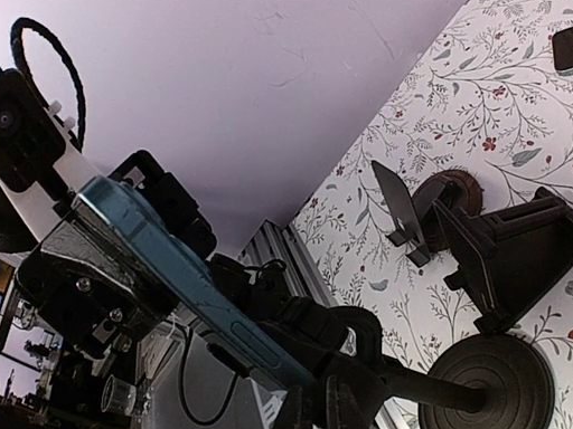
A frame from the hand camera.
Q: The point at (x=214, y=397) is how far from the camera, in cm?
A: Around 54.5 centimeters.
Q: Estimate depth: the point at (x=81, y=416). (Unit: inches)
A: It's about 108.5 inches away.
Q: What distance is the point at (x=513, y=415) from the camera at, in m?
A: Roughly 0.209 meters from the viewpoint.
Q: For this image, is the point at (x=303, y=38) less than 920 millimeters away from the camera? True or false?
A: true
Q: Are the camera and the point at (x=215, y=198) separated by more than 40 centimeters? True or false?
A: true
